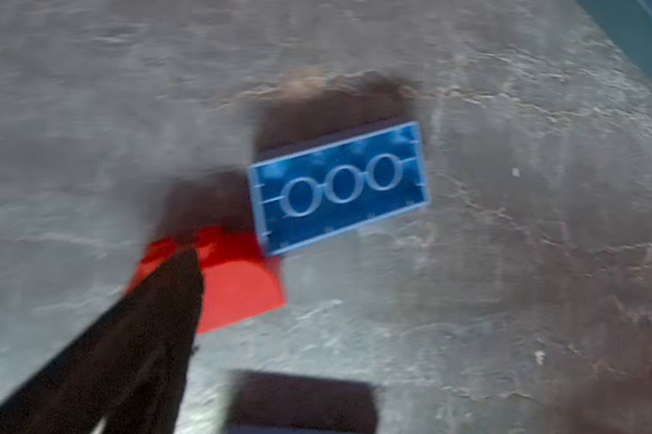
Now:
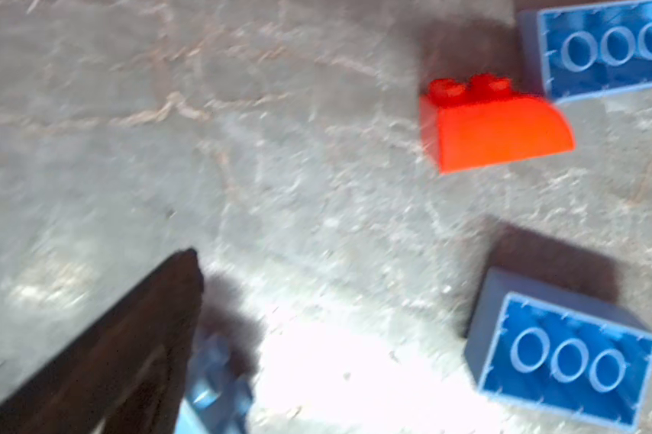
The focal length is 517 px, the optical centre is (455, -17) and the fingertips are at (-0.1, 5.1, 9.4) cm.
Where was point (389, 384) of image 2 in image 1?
out of view
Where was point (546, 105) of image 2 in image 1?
[255, 264]
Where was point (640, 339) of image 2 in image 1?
out of view
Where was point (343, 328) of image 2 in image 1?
out of view
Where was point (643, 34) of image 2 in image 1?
[371, 167]
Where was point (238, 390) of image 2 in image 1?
out of view
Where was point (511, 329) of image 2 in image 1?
out of view
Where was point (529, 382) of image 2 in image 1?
out of view
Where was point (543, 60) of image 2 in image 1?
[258, 215]
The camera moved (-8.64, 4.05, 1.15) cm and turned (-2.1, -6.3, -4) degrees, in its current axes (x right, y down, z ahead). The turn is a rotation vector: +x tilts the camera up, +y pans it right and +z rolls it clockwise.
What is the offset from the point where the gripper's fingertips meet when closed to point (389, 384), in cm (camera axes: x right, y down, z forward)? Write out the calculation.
Same point in image 1: out of view, so can't triangulate
Estimated depth ≈ 18.7 cm
Right of the camera ≈ -2.4 cm
Down from the camera ≈ 13.6 cm
From the fingertips = (right, down, depth) − fingertips = (-2.4, 13.6, 18.7) − (-0.1, 5.1, 9.4) = (-2.3, 8.5, 9.3) cm
Would closing now pinch that exact spot? no
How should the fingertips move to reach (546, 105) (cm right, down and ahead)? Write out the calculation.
Same point in image 1: (255, 264)
Lens distortion: small
Corrected for the turn = (255, 264) rotated by (2.1, 6.3, 4) degrees = (304, 218)
Shift in x = 304 − 546 = -242 px
Pixels from centre = 304 − 455 = -151 px
Depth = (focal length × move right − pixels from centre × move ahead) / shift = (517 × (-8.64) − (-151) × 1.15) / (-242) = (-4466.88 − (-173.65)) / (-242) = -4293.23 / (-242) = 17.7 cm
Right of the camera ≈ 3.1 cm
Down from the camera ≈ 4.0 cm
From the fingertips = (right, down, depth) − fingertips = (3.1, 4.0, 17.7) − (-0.1, 5.1, 9.4) = (3.2, -1.1, 8.3) cm
Would closing now pinch that exact spot? no
